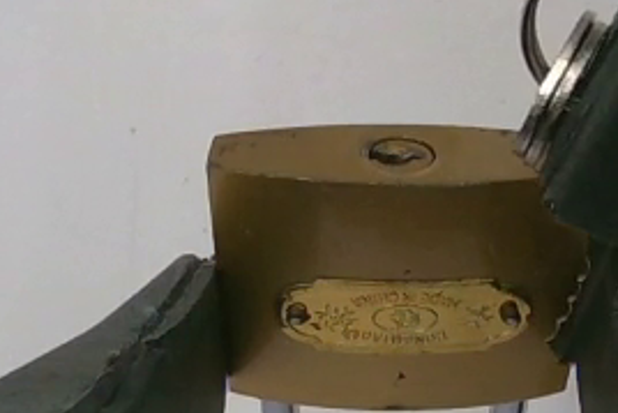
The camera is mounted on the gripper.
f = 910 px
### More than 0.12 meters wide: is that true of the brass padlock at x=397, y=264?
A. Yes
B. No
B. No

